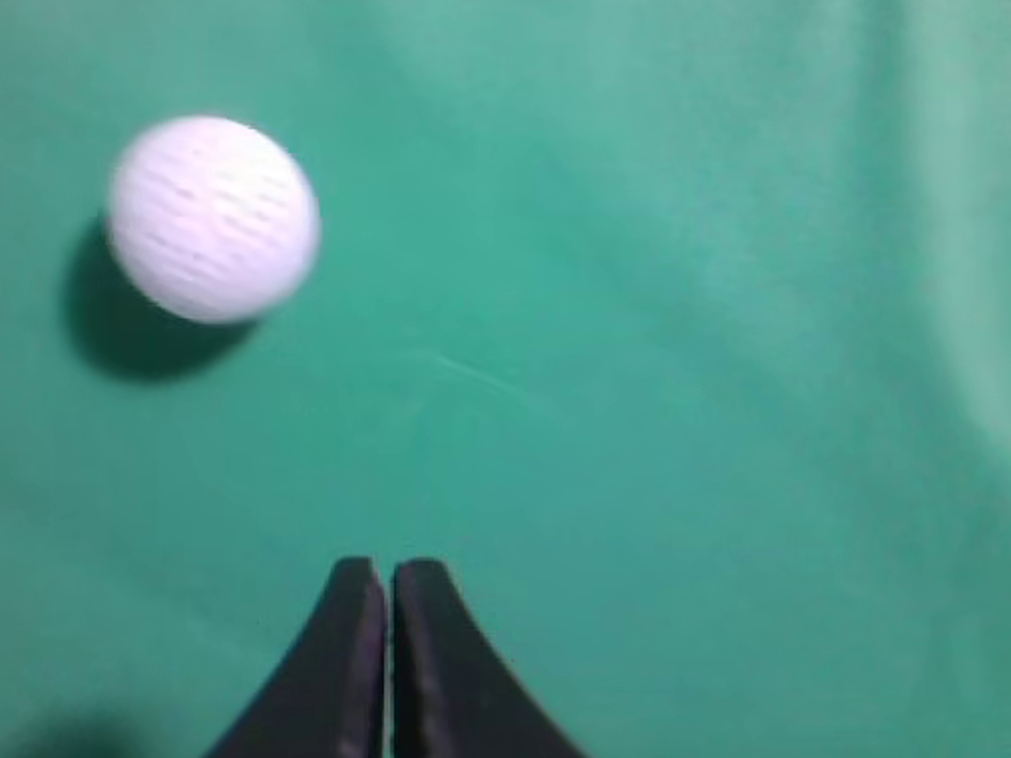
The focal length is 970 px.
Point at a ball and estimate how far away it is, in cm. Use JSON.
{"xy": [213, 207], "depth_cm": 17.2}
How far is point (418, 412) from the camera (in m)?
0.220
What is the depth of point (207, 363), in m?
0.220
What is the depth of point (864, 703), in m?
0.225
